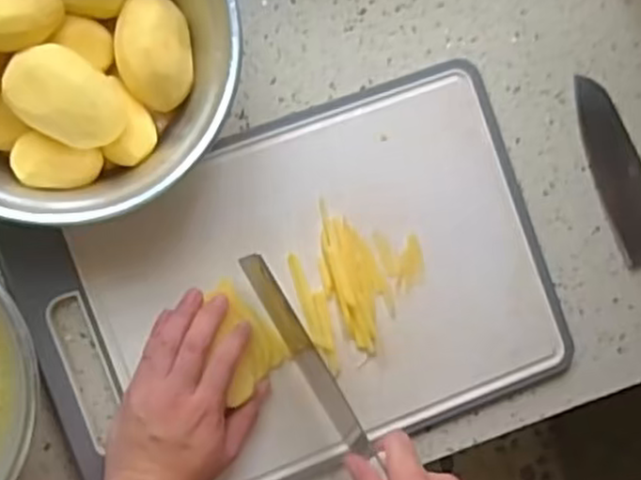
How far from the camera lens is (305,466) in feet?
2.052

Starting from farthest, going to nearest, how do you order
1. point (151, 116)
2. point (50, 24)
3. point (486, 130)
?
point (486, 130)
point (151, 116)
point (50, 24)

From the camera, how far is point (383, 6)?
643 mm

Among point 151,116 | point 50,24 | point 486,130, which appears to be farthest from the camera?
point 486,130

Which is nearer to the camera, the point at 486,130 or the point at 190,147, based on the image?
the point at 190,147

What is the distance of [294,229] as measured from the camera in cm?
61.5

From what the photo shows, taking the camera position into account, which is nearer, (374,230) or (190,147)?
(190,147)

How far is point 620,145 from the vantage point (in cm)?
68.5

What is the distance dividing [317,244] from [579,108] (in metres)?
0.269

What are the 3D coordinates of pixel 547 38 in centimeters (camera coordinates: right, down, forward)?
(20.1, -18.0, 67.3)

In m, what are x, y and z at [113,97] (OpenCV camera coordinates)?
(-0.150, -0.103, 0.528)

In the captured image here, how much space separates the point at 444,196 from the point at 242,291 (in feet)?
0.629

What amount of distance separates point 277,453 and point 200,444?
0.297 feet

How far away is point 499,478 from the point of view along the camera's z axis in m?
1.531

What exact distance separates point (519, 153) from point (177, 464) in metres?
0.390

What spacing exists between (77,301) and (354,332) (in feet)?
0.746

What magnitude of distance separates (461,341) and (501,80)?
23.2 cm

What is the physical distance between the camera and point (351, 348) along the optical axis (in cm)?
62.1

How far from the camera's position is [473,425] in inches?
25.83

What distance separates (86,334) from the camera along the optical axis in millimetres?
587

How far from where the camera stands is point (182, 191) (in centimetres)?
60.1

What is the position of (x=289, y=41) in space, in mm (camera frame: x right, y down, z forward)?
(-27, -168, 627)
